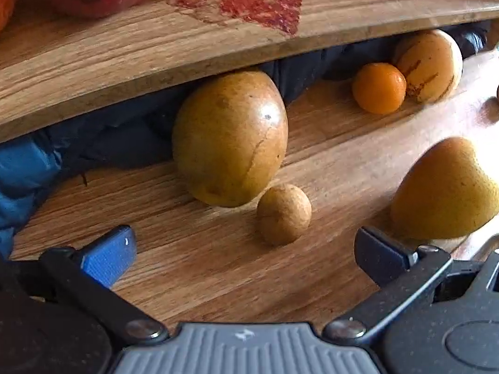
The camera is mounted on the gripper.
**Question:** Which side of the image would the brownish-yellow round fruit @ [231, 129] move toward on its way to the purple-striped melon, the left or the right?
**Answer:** right

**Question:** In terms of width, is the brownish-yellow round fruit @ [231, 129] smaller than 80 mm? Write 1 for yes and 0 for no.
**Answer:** 1

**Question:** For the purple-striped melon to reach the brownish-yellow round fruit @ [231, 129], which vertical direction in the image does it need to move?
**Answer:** down

